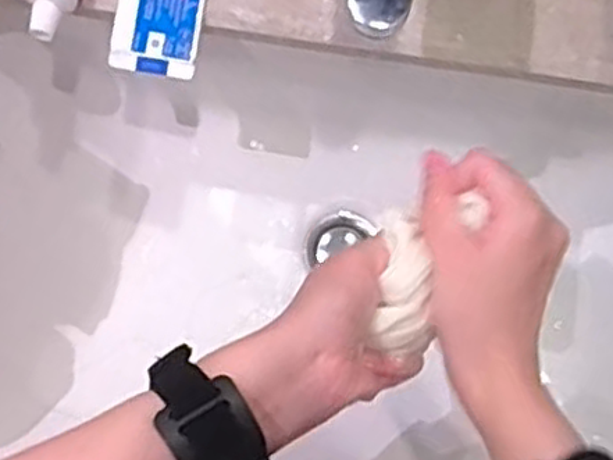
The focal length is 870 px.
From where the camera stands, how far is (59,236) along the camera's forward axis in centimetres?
64.1

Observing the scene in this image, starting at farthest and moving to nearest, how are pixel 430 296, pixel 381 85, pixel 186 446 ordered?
pixel 381 85 → pixel 430 296 → pixel 186 446

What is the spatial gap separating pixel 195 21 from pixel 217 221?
0.19m

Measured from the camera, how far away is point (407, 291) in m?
0.41

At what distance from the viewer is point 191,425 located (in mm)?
340

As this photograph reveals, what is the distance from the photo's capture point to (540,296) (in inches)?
16.39

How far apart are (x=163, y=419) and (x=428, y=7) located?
326 mm

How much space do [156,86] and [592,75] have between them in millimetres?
326

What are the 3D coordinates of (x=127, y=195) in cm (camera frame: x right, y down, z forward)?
(-14.0, -2.7, 68.1)

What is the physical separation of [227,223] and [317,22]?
0.20 m

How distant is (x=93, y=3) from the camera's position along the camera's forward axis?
1.795 feet

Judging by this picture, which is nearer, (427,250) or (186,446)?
(186,446)

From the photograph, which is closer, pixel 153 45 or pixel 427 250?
pixel 427 250

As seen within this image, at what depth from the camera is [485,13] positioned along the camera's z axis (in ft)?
1.81

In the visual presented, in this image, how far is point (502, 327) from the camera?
400 mm

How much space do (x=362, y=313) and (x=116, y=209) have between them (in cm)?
33.9

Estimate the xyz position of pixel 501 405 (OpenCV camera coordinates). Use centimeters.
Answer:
(8.7, 7.8, 38.7)

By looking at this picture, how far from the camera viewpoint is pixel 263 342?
0.36 m

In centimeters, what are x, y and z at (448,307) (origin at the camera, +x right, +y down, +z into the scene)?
(6.7, 3.7, 40.9)

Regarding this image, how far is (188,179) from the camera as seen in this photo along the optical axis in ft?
2.28

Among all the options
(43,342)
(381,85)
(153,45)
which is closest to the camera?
(153,45)

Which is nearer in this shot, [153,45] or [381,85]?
[153,45]

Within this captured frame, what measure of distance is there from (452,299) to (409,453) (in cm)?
25.3
